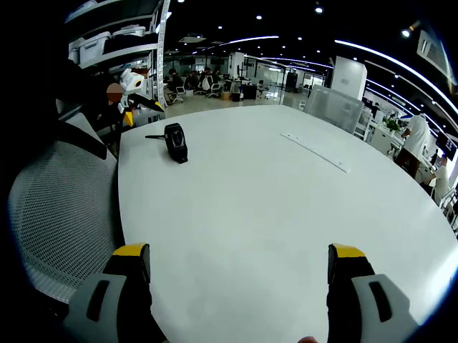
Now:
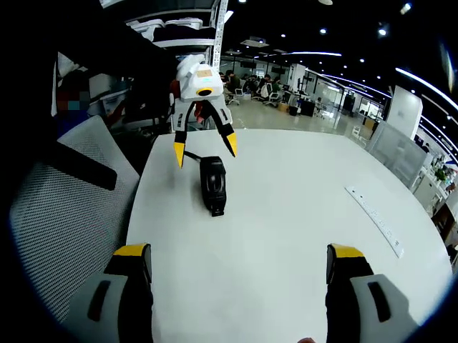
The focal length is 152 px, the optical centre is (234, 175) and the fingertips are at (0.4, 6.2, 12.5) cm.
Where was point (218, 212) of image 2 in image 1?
[183, 159]
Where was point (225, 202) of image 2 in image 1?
[187, 151]
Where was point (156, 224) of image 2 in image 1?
[138, 189]
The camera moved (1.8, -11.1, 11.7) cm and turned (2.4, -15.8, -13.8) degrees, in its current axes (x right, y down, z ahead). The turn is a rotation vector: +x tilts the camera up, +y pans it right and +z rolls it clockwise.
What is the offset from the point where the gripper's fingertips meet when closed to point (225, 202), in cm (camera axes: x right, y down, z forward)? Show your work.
In image 1: (187, 151)
Lens distortion: small
Corrected for the turn = (187, 151) rotated by (-2.4, 15.8, 13.8) degrees = (236, 153)
Parallax in y = 153 - 202 = -49 px
Pixels from centre = 153 - 175 = -22 px
Depth = (focal length * move down - pixels from centre * move ahead) / parallax = (152 * (-11.1) - (-22) * 11.7) / (-49) = (-1687.2 - (-257.4)) / (-49) = -1429.8 / (-49) = 29.2 cm
Right of the camera: about -1.9 cm
Down from the camera: about 5.2 cm
From the fingertips = (right, down, depth) - fingertips = (-1.9, 5.2, 29.2) - (0.4, 6.2, 12.5) = (-2.3, -1.0, 16.7) cm
Between the fingers? no
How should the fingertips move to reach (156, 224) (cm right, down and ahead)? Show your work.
In image 1: (138, 189)
Lens distortion: too large to triangulate
Depth by eye: about 25.0 cm
Right of the camera: about -14.8 cm
Down from the camera: about 9.1 cm
From the fingertips = (right, down, depth) - fingertips = (-14.8, 9.1, 25.0) - (0.4, 6.2, 12.5) = (-15.2, 2.9, 12.5) cm
Between the fingers? no
